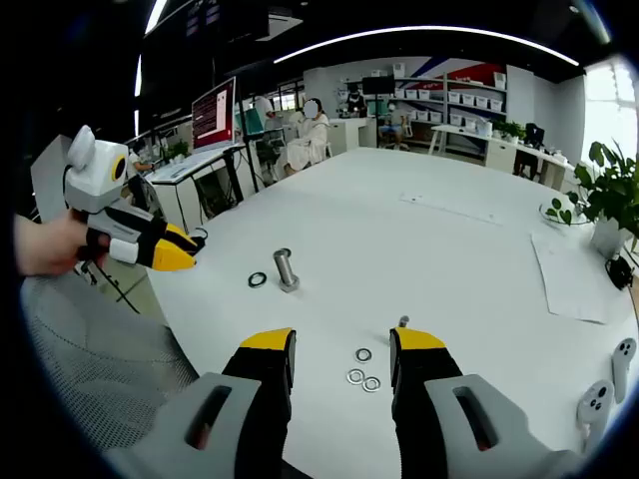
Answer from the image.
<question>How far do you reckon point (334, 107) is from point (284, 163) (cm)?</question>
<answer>I get 355.5 centimeters.</answer>
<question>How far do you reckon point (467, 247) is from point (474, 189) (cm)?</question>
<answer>I get 35.5 centimeters.</answer>
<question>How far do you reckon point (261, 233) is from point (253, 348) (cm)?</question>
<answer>I get 41.6 centimeters.</answer>
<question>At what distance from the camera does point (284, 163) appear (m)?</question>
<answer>About 2.342 meters from the camera.</answer>
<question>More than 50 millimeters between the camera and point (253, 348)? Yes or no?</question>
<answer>Yes.</answer>
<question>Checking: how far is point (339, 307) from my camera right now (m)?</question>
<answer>Roughly 0.283 meters from the viewpoint.</answer>
